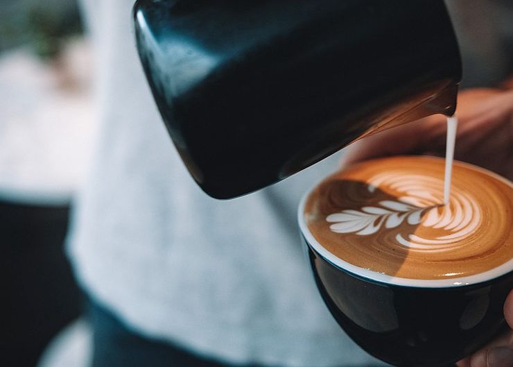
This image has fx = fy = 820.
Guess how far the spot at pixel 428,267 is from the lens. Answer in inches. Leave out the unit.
13.6
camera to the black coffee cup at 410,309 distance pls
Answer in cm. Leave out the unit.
34.0
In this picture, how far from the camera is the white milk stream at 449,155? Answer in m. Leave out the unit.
0.386
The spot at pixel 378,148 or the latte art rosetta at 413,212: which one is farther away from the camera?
spot at pixel 378,148
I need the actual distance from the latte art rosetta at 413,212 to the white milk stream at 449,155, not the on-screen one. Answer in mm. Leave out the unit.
32
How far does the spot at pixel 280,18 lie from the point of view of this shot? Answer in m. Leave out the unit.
0.298
